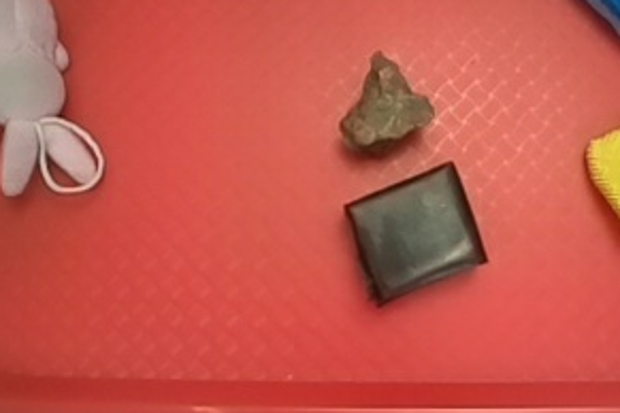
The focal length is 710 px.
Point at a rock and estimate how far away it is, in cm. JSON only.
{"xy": [386, 103], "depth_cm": 26.7}
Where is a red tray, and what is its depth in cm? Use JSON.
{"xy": [282, 309], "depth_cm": 28.5}
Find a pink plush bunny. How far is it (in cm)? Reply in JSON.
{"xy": [7, 64], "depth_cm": 26.7}
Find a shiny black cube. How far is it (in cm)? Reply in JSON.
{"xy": [416, 233], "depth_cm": 27.3}
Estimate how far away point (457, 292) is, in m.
0.29
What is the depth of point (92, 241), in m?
0.29
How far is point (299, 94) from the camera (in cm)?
29.4
